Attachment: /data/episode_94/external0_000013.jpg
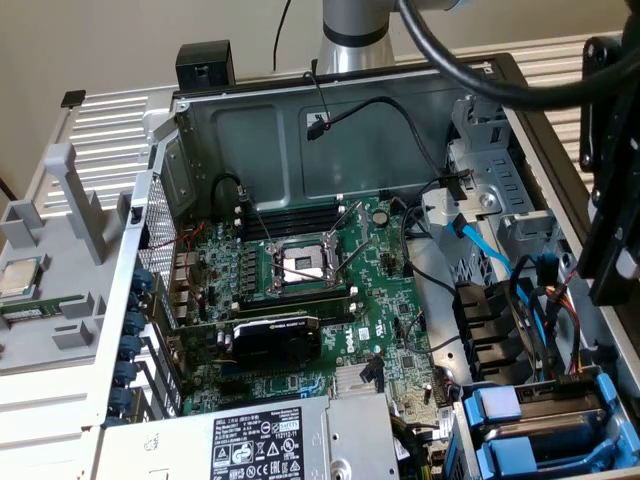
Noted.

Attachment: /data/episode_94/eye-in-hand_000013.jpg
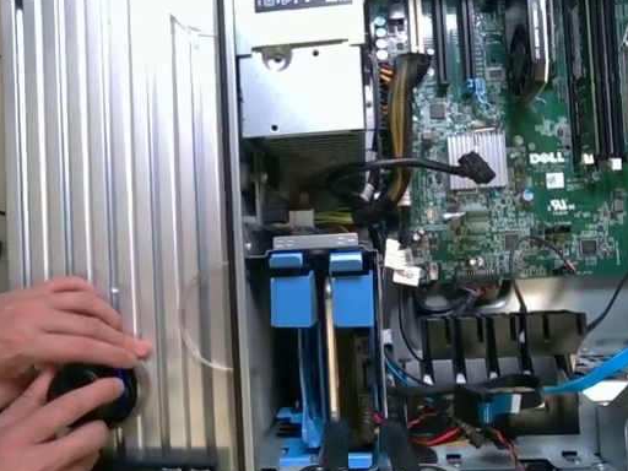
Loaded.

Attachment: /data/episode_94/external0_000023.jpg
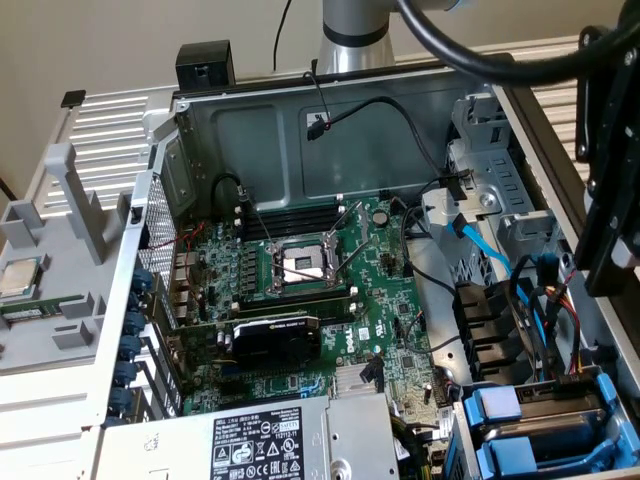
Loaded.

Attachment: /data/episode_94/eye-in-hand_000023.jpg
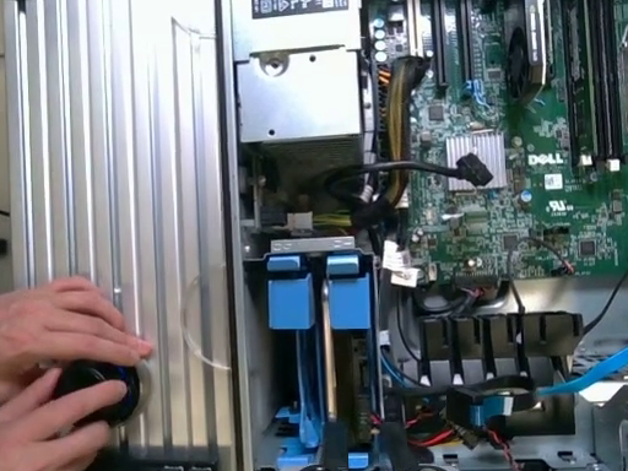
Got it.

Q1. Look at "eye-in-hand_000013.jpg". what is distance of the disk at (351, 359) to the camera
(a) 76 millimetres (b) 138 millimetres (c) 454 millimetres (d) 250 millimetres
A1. d

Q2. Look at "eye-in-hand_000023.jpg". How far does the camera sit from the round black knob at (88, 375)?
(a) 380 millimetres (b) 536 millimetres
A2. a

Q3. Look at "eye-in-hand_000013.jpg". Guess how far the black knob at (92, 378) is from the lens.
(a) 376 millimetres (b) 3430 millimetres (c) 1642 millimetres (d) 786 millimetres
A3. a

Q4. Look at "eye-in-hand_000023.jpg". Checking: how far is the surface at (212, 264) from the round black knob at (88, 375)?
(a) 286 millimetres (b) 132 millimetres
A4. b

